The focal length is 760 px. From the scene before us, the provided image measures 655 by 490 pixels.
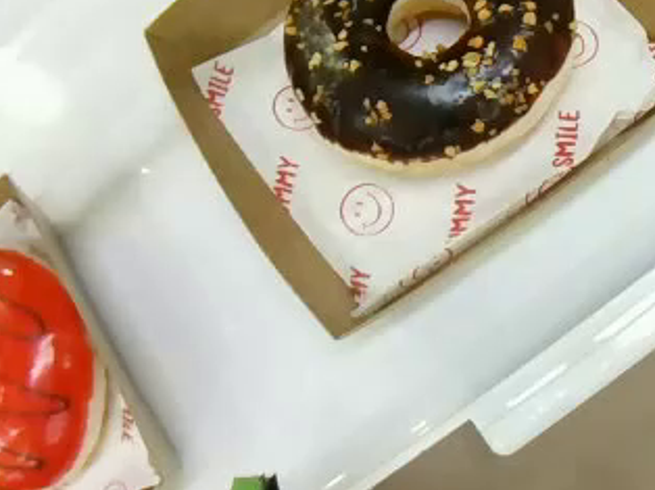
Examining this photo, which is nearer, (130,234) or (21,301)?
(21,301)

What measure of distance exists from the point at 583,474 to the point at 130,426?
0.515 ft

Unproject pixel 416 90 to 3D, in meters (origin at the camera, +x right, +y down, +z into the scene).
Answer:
(0.025, -0.044, 0.211)

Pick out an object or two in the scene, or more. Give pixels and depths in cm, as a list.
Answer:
- crumb-topped donut (430, 34): 23.4 cm
- red donut (3, 372): 24.9 cm

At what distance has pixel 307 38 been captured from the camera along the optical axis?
0.23m

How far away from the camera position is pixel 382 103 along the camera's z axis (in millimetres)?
214

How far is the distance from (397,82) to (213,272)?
0.318 feet

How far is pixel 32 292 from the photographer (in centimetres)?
25.4

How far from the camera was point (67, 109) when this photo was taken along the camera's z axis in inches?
11.72

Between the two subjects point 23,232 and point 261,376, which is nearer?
point 261,376

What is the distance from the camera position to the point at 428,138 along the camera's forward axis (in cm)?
21.3

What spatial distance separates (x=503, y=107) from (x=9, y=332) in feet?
0.59

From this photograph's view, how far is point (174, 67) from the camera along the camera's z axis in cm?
25.5

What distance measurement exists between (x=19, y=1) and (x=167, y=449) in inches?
8.32

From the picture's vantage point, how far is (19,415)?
0.807 ft

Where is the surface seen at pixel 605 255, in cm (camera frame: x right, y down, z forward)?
(8.6, 0.3, 22.2)

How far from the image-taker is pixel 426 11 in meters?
0.23

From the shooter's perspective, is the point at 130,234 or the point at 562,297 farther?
the point at 130,234
